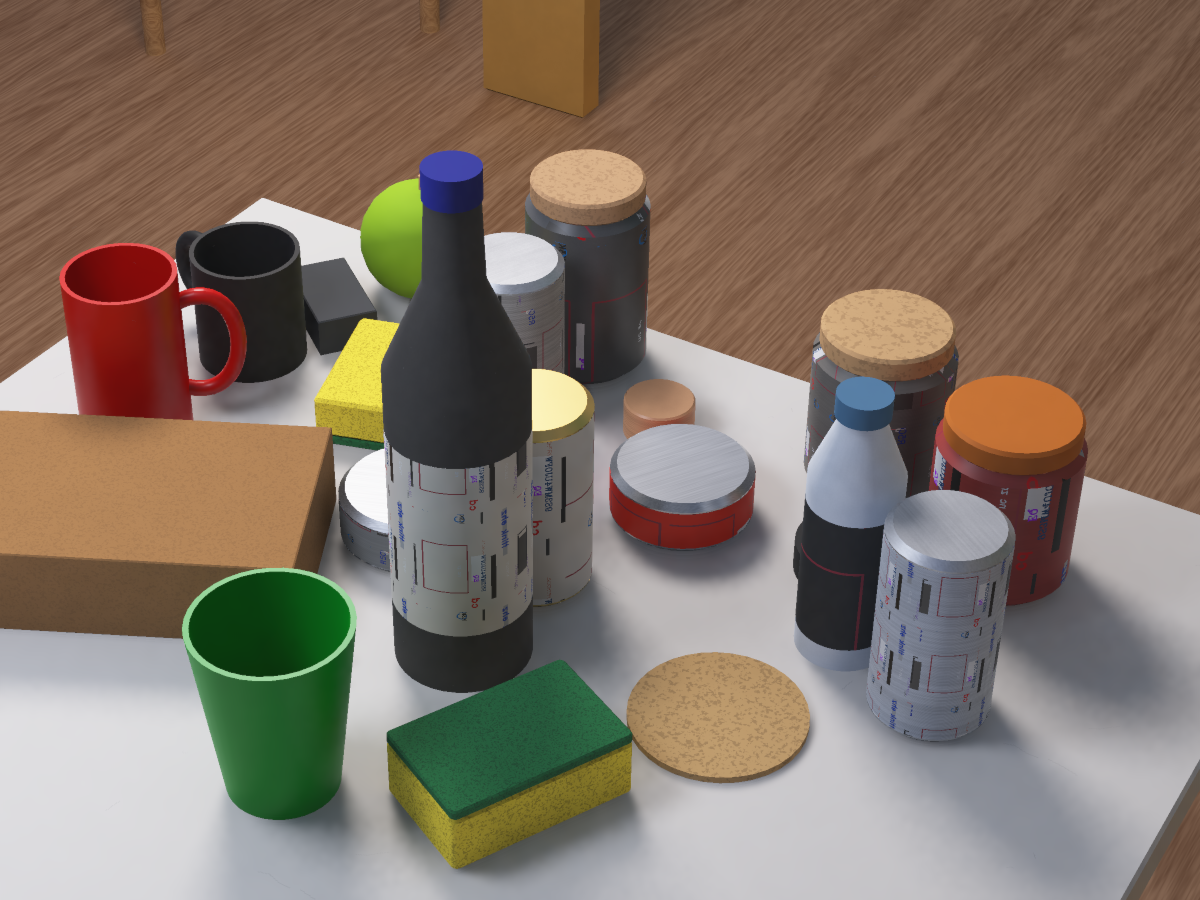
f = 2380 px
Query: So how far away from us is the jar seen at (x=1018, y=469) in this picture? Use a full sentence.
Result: The range from the camera to the jar seen at (x=1018, y=469) is 1.28m.
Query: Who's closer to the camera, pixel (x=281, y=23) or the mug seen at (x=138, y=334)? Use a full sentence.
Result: Of the two, pixel (x=281, y=23) and the mug seen at (x=138, y=334), the one nearest the camera is the mug seen at (x=138, y=334).
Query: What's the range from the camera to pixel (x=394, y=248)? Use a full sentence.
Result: In camera coordinates, pixel (x=394, y=248) has a depth of 1.54m.
